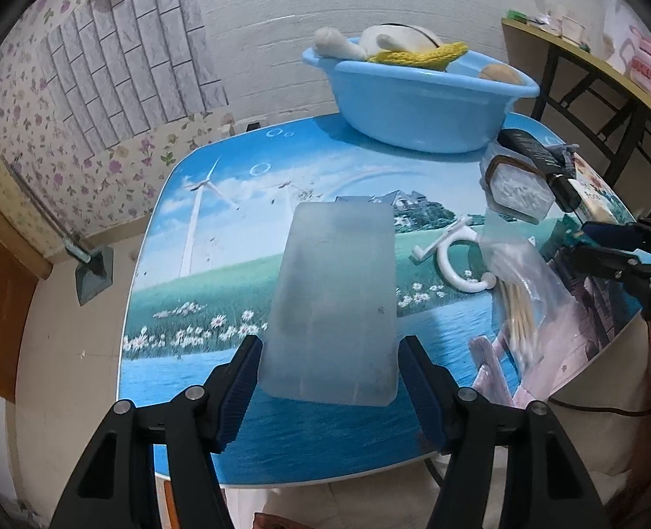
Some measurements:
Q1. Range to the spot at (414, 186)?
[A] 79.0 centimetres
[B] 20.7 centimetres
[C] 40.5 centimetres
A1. B

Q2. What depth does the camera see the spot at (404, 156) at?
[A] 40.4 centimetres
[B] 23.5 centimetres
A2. B

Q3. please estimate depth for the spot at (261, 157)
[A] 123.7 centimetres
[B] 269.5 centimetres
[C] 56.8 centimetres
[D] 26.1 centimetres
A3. D

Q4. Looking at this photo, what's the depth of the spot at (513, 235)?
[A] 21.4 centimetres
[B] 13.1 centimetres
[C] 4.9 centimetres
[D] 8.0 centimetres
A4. B

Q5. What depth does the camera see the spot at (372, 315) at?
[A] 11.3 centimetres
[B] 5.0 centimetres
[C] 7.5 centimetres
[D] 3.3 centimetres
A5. A

